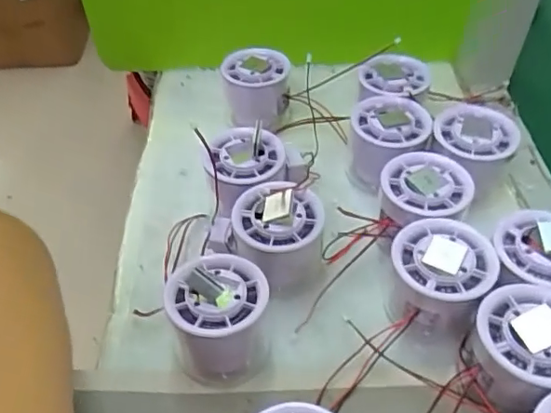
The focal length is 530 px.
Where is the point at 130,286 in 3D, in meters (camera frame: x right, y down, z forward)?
(-0.100, 0.055, 0.363)

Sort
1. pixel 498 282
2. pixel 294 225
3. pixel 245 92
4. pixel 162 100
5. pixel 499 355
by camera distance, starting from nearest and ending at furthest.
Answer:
pixel 499 355, pixel 498 282, pixel 294 225, pixel 245 92, pixel 162 100

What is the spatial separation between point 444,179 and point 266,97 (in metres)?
0.167

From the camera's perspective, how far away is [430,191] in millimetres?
350

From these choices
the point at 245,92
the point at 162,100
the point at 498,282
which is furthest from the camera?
the point at 162,100

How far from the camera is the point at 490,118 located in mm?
395

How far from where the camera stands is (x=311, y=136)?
0.465 m

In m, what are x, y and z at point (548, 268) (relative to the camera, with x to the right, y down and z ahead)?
(0.152, 0.035, 0.304)

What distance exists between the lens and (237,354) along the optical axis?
0.325 m

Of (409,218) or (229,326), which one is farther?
(409,218)

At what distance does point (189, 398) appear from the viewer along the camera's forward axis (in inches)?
12.03

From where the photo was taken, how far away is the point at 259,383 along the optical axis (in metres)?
0.311

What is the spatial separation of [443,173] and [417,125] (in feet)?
0.185

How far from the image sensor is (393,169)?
361mm

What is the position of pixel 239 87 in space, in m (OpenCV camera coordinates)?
(-0.030, -0.097, 0.438)

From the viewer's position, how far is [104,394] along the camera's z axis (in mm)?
298

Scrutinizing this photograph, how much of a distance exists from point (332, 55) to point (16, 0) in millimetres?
1641

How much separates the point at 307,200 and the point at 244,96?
0.144 metres

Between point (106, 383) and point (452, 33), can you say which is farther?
point (452, 33)

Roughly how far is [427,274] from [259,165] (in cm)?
13.5

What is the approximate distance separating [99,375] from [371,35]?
38.1 centimetres

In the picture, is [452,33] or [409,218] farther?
[452,33]

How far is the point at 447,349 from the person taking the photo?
0.319 m
